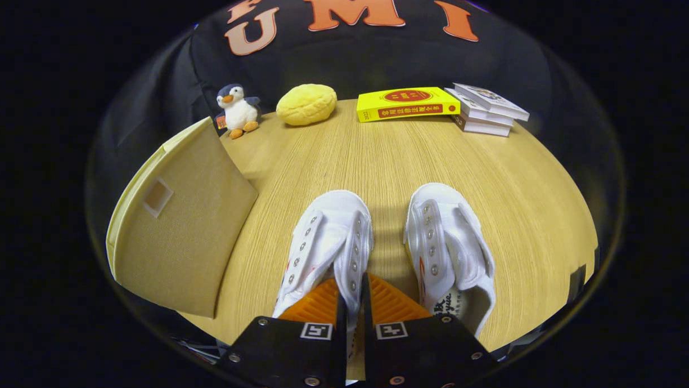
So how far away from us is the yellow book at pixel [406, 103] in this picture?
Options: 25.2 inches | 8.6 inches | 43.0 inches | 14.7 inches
14.7 inches
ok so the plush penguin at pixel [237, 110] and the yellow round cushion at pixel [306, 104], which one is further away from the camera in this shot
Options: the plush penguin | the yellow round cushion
the plush penguin
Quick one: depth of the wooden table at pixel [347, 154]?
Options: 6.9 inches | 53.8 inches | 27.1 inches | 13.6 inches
13.6 inches
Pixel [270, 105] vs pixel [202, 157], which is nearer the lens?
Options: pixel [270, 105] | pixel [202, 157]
pixel [202, 157]
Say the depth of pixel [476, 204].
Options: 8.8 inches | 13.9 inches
8.8 inches
